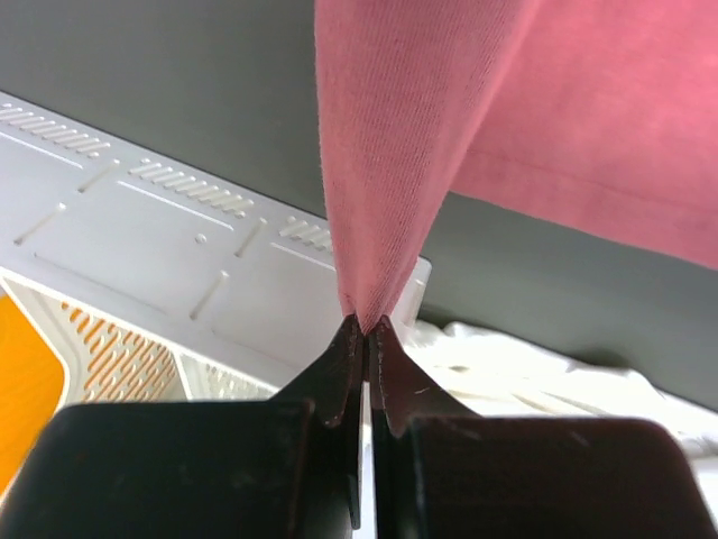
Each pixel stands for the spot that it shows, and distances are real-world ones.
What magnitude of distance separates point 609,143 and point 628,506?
0.461 feet

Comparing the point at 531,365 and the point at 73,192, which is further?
the point at 531,365

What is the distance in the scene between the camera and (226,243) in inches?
7.80

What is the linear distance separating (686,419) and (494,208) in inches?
6.27

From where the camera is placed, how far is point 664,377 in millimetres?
220

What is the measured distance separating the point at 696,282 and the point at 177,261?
0.702 feet

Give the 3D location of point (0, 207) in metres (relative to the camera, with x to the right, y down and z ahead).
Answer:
(-0.155, -0.027, 0.185)

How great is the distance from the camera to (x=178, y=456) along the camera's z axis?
0.032m

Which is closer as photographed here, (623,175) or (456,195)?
(623,175)

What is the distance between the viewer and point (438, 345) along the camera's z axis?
0.746 ft

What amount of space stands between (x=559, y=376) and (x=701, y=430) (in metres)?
0.079

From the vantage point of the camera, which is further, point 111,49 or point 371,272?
point 111,49

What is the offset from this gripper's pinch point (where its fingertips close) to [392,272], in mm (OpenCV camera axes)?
(7, -19, -21)

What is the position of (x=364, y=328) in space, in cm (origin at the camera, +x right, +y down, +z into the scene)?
(0.0, 1.7, 13.0)

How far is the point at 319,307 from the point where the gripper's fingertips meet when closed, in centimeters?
4.4

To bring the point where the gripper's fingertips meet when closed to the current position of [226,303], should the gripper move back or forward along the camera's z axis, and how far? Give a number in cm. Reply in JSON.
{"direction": "forward", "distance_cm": 3.0}

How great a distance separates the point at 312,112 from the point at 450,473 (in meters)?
0.168

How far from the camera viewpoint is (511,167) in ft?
0.539

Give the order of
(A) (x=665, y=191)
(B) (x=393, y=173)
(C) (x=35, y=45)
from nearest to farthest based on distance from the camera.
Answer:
(B) (x=393, y=173), (A) (x=665, y=191), (C) (x=35, y=45)

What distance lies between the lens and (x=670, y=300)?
185 millimetres

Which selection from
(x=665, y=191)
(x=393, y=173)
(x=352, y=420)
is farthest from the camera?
(x=665, y=191)

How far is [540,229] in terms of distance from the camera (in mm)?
182

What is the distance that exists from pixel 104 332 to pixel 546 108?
0.847 ft

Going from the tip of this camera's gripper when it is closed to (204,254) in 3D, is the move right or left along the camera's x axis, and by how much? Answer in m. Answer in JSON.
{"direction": "left", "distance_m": 0.071}

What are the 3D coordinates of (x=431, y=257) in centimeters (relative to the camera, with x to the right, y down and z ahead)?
(3.2, -0.6, 21.3)

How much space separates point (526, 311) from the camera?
8.60 inches

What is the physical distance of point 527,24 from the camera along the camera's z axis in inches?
4.98
